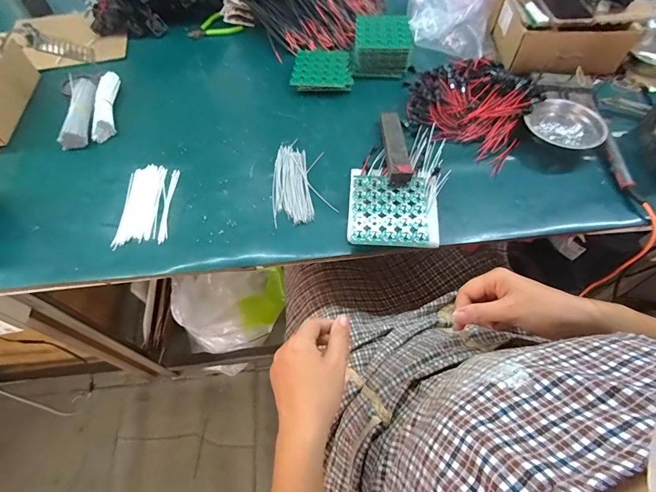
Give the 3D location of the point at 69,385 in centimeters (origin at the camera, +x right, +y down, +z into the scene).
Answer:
(-78.7, 42.4, 108.1)

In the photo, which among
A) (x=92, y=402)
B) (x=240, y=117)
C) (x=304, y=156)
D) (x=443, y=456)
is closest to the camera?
(x=443, y=456)

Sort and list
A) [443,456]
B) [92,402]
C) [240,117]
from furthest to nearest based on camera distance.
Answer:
[92,402] → [240,117] → [443,456]

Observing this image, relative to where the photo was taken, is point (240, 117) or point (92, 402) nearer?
point (240, 117)

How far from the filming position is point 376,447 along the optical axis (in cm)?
37.6

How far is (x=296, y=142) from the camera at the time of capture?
2.072 feet

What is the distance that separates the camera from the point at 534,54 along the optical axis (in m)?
0.681

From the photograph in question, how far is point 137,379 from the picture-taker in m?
1.108

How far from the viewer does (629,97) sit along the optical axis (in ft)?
2.162

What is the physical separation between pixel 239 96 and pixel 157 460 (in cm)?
98.7

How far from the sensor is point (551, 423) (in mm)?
220

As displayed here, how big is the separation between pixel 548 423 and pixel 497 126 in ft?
1.745

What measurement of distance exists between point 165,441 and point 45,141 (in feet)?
2.740

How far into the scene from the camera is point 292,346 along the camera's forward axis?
0.366 m

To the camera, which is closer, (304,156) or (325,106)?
(304,156)

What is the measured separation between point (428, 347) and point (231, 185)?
39.1cm

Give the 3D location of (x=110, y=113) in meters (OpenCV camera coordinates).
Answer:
(-0.400, -0.243, 0.652)

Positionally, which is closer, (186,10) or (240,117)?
(240,117)

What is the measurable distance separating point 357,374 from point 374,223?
0.210 meters

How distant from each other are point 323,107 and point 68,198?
1.561ft

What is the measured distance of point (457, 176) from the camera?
1.911ft

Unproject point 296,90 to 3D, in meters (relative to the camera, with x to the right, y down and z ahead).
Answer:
(-0.063, -0.311, 0.707)

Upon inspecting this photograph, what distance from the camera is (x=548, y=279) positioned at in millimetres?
973
